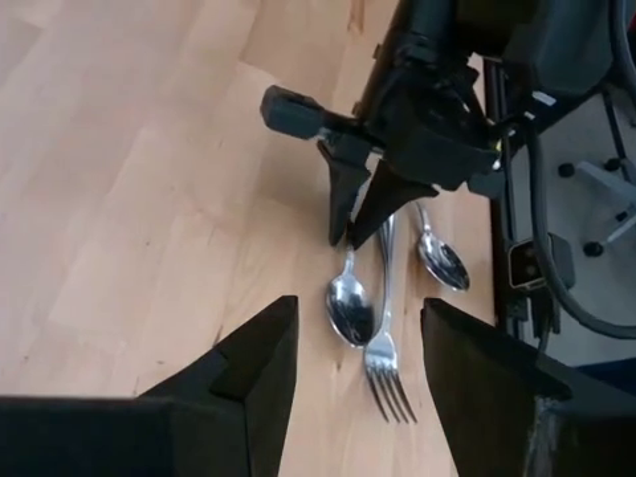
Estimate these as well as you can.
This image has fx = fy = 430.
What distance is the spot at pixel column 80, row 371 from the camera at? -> 238 millimeters
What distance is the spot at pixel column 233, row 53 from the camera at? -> 391 millimeters
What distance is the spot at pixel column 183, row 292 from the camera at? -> 281 millimeters
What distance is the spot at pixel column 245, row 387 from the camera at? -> 61 millimeters
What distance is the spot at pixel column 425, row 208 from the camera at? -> 406 millimeters
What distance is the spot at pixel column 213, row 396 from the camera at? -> 59 millimeters
